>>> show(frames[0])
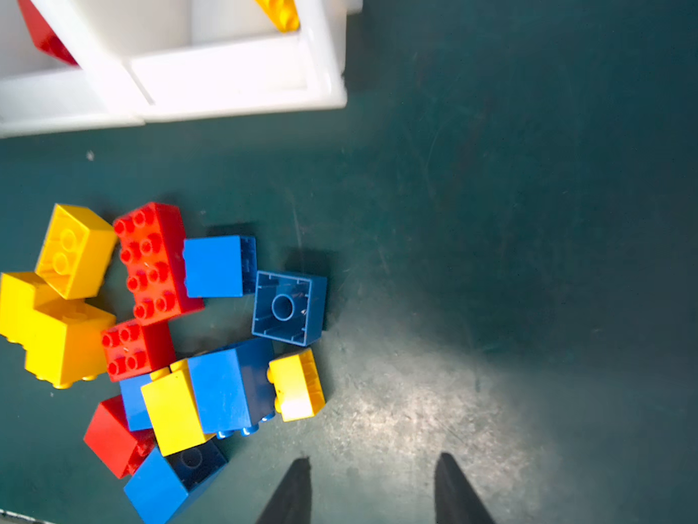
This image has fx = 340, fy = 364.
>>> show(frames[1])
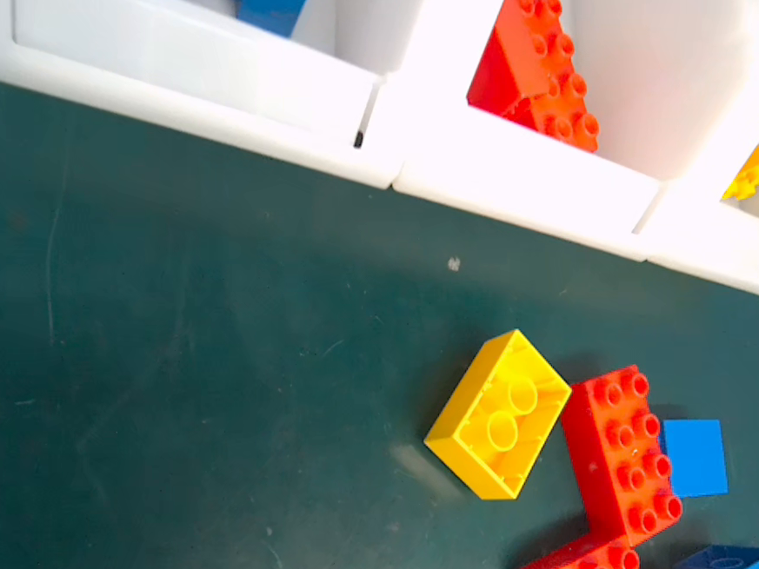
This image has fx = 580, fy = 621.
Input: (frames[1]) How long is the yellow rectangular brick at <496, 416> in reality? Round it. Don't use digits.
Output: two inches
